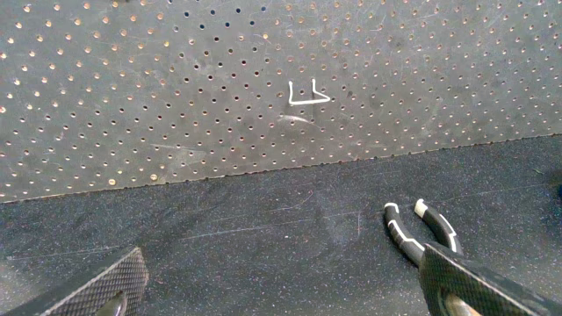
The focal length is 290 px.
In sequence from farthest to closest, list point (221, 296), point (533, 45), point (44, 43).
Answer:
point (533, 45) > point (44, 43) > point (221, 296)

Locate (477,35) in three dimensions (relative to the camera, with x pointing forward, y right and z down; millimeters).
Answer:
(333, 238, -146)

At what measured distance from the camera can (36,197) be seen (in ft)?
1.184

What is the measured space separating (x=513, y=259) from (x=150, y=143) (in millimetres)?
402

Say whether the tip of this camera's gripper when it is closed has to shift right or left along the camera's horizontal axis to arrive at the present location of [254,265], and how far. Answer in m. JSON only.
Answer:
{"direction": "left", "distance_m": 0.021}

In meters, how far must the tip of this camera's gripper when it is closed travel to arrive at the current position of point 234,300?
0.170

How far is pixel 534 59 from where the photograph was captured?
0.356 m

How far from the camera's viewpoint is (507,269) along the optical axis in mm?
255

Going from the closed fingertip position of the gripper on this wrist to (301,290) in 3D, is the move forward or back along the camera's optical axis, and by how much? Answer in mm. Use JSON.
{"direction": "forward", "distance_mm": 148}

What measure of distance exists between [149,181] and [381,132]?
1.041ft

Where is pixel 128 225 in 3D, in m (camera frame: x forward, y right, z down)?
(0.319, -0.166, 0.075)

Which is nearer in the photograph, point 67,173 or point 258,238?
point 258,238

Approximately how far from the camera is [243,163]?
0.382 meters

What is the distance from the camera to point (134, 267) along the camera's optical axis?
0.094 m

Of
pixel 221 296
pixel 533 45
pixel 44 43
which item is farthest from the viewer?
pixel 533 45

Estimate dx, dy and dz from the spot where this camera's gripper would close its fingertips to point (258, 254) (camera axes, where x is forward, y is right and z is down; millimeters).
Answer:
(183, -17, 58)

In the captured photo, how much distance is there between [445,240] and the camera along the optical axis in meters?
0.276

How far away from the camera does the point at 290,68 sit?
327 mm

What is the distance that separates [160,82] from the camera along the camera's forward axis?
31.5 centimetres

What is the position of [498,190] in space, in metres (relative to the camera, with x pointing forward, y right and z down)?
(0.344, 0.272, 0.038)

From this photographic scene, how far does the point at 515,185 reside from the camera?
0.353 m

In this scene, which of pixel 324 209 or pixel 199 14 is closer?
pixel 199 14

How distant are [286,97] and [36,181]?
0.327m

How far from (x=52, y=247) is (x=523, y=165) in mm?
592

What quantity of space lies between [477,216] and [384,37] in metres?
0.226

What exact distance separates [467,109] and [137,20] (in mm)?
417
